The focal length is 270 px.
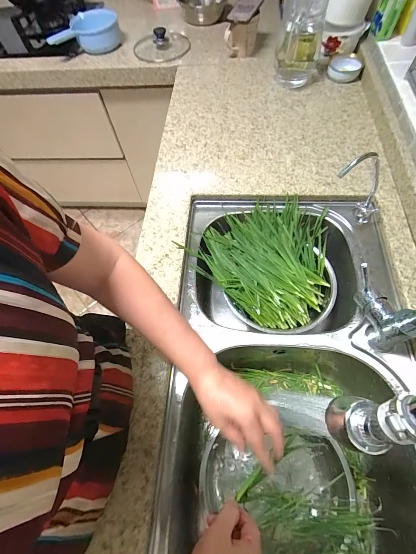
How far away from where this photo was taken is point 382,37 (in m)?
0.808

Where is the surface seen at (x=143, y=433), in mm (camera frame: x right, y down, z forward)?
(-101, 246, 429)

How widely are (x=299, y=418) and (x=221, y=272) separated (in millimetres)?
330

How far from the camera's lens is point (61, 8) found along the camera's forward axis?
106.1cm

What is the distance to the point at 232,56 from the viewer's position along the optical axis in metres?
0.952

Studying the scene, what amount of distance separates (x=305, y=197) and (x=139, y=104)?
969 millimetres

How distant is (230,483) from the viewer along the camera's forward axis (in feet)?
1.595

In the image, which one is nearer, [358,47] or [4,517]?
[4,517]

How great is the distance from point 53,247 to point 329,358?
0.599 m

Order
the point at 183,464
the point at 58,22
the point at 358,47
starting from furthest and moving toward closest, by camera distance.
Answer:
the point at 58,22, the point at 358,47, the point at 183,464

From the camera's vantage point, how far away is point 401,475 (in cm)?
50.5

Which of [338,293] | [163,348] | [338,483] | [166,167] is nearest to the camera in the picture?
[163,348]

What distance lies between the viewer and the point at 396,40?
31.40 inches

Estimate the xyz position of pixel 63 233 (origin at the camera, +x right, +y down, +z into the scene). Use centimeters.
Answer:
(-14.1, -4.2, 26.7)

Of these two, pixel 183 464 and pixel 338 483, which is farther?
pixel 183 464

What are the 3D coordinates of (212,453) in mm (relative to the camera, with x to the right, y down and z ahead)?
(10, 338, 522)

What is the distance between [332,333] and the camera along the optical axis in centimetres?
52.1

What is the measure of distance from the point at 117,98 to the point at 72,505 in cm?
139.2

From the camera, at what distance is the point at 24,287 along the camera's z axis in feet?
0.625

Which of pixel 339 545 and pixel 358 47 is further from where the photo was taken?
pixel 358 47

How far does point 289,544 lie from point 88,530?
338mm

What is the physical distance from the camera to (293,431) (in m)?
0.513

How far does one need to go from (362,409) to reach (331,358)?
0.396 m
